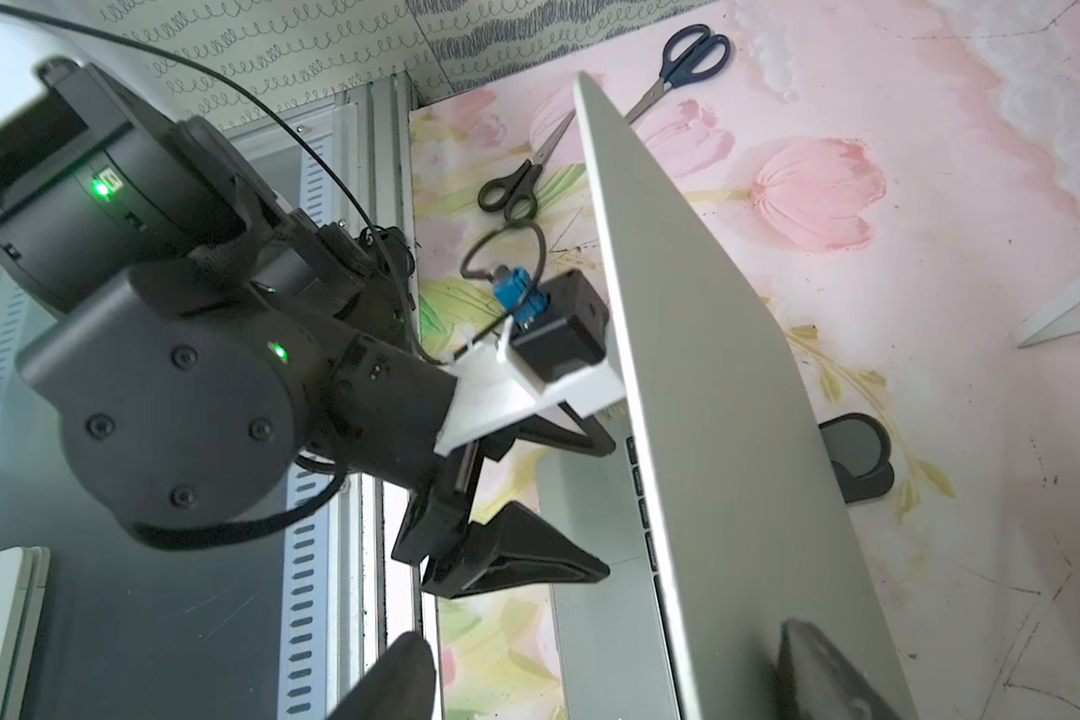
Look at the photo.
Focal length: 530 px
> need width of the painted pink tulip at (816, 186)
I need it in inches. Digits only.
4.3
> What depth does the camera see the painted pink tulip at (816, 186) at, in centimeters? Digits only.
46.3
